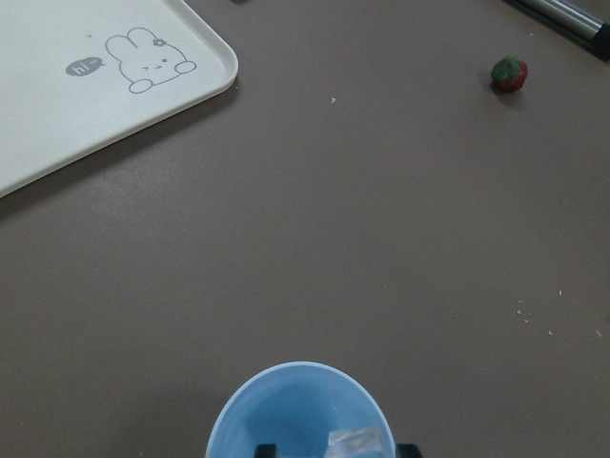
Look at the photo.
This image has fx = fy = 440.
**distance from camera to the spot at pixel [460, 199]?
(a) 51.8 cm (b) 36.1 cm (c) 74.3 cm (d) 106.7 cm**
(b)

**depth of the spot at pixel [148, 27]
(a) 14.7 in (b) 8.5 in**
(a)

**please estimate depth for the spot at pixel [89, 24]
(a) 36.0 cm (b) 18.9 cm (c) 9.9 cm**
(a)

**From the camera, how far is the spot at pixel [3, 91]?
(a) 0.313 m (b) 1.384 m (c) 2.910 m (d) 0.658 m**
(a)

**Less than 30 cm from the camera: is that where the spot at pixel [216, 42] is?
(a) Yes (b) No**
(b)

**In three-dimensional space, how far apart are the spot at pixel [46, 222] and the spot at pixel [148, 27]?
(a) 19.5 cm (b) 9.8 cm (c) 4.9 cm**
(a)

